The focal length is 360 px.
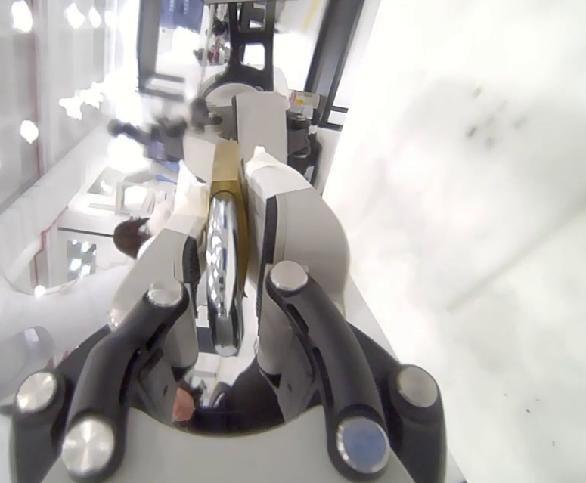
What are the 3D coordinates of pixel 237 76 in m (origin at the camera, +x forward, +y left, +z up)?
(0.253, 0.041, 0.122)

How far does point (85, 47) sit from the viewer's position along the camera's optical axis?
16.095 ft

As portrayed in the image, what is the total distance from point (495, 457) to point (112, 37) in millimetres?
6517

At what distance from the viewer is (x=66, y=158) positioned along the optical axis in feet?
17.500

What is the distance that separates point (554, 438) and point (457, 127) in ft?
0.781

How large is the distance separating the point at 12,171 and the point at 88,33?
245.4 cm

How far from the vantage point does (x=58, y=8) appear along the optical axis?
4318 mm

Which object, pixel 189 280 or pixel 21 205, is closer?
pixel 189 280

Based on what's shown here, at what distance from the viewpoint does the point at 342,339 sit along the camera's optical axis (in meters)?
0.080

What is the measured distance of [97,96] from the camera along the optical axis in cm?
537.7

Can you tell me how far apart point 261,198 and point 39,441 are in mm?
75

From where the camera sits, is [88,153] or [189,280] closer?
[189,280]

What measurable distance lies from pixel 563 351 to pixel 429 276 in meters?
0.131

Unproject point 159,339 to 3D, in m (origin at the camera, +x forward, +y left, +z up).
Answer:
(0.076, 0.029, -0.021)

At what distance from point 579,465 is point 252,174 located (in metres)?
0.241

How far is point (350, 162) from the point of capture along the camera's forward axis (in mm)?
560

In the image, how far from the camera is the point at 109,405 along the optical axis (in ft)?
0.204

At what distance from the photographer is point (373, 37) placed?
1.719 ft

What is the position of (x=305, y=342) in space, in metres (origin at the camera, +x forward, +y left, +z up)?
(0.083, -0.002, -0.022)

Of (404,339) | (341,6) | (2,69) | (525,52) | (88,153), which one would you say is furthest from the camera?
(88,153)

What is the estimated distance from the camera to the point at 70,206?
17.658 feet

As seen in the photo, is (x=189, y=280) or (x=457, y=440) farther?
(x=457, y=440)

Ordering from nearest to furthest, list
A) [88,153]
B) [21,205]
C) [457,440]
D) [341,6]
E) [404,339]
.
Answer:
[457,440]
[404,339]
[341,6]
[21,205]
[88,153]
